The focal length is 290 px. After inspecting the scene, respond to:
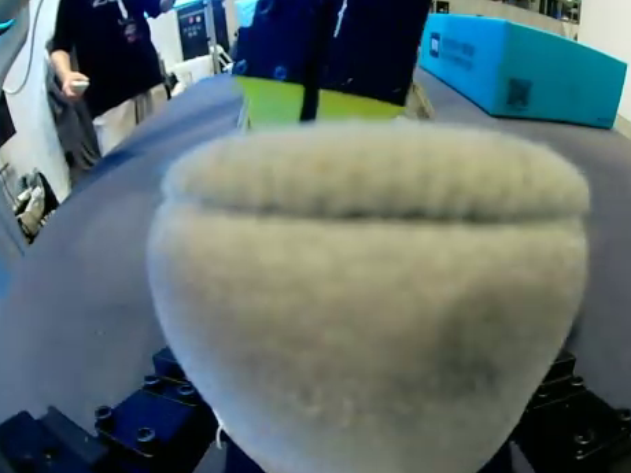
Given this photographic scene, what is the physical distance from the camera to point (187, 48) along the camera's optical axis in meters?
3.787

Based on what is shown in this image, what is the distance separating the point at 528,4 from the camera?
3.374 metres

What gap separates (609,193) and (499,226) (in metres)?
0.299

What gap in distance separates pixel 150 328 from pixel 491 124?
41.1cm

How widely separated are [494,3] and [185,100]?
22.852 feet

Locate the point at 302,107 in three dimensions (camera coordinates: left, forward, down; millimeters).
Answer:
(4, 65, -31)

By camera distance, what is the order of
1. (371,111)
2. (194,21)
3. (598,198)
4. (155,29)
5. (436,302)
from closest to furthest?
1. (436,302)
2. (371,111)
3. (598,198)
4. (155,29)
5. (194,21)

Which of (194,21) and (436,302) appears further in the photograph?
(194,21)

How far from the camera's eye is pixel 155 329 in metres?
0.148

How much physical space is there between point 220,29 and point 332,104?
16.112 ft

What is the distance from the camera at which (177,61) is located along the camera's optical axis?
3831 mm

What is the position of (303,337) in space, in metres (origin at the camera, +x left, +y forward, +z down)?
(0.002, 0.041, 0.015)

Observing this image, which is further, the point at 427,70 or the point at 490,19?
the point at 427,70

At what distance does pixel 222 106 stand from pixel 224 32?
14.782 ft

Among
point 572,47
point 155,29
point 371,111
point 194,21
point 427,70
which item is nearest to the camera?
point 371,111

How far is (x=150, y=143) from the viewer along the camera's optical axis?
0.393 metres

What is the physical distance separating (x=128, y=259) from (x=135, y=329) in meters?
0.071

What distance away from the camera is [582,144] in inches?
9.81

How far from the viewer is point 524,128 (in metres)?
0.288

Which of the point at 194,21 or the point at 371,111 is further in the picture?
the point at 194,21

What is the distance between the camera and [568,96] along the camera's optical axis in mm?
270

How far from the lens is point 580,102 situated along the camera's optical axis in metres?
0.269

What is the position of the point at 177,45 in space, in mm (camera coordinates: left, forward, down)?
(2510, 3712, -3115)
